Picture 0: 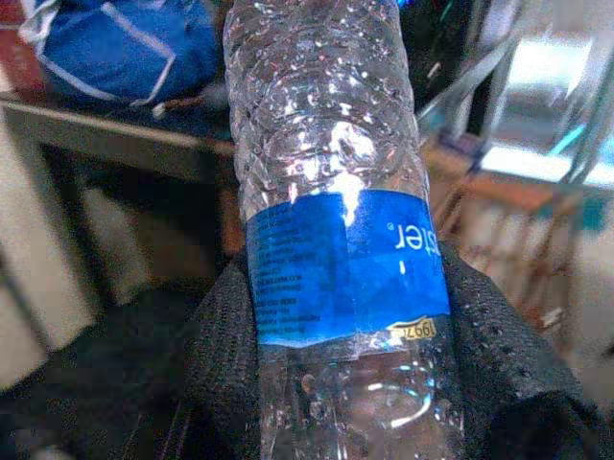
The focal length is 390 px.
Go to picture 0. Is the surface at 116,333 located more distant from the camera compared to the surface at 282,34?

Yep.

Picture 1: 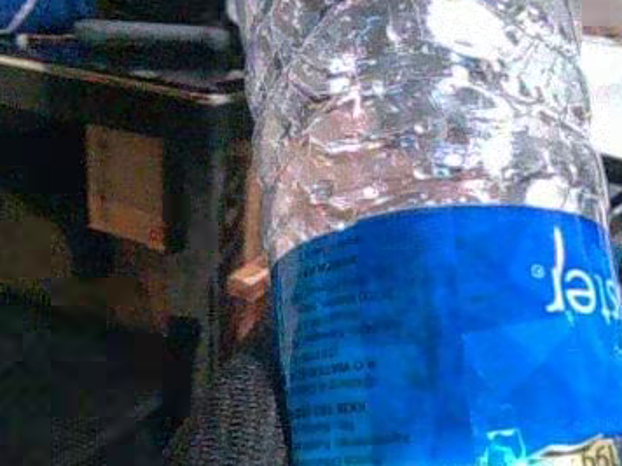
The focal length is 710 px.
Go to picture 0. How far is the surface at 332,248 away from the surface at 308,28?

5.5 centimeters.

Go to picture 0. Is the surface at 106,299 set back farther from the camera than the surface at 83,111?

Yep.

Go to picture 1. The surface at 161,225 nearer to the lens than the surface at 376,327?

Nope.

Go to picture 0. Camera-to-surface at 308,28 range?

9.0 centimeters.

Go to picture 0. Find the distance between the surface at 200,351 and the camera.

6.4 centimeters.

